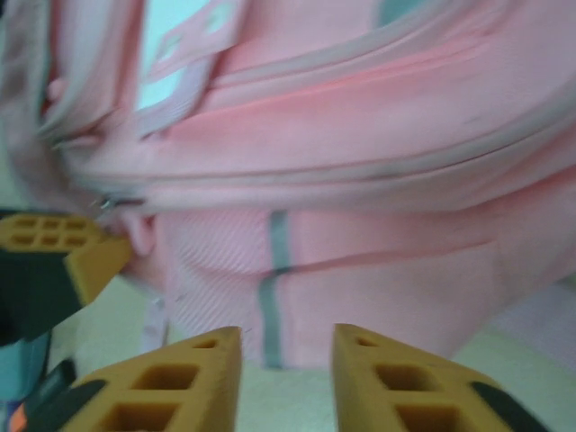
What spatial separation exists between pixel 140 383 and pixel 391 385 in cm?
5.1

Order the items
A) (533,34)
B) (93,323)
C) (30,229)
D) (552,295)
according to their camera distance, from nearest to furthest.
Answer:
1. (533,34)
2. (552,295)
3. (30,229)
4. (93,323)

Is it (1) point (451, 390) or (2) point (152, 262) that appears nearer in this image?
(1) point (451, 390)

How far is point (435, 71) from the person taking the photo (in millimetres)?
107

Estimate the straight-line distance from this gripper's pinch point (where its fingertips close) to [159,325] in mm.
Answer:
190

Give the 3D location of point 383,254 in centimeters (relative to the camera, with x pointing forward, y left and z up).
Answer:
(12.9, -3.5, -1.4)

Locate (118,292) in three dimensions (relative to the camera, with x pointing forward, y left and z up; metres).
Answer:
(0.289, 0.142, -0.065)

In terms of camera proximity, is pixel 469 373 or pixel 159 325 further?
pixel 159 325

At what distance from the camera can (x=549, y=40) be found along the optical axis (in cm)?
8.9

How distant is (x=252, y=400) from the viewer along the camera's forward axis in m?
0.196

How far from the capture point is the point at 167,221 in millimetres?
187

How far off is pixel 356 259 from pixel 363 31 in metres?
0.080

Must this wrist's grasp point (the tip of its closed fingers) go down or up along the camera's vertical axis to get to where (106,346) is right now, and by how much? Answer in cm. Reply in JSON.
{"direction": "down", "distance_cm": 7.3}

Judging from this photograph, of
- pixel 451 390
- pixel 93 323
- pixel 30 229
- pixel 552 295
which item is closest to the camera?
pixel 451 390

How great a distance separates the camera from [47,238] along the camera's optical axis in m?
0.190

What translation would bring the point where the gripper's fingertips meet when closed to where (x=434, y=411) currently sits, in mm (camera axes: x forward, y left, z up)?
(-34, -24, 2)

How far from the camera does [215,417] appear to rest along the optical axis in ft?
0.211

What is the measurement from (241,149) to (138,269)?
114 mm

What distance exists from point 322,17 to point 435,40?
0.042m

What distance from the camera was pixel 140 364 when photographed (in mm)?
70

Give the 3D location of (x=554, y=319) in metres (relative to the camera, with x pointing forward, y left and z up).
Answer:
(0.123, -0.094, -0.037)

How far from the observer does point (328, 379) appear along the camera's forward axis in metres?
0.171

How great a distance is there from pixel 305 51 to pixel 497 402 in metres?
0.120

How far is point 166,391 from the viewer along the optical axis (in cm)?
6.1

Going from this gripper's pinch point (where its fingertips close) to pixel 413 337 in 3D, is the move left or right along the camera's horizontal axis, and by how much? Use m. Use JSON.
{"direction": "right", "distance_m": 0.042}

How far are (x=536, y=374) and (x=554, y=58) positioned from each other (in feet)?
0.346

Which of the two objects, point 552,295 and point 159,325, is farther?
point 159,325
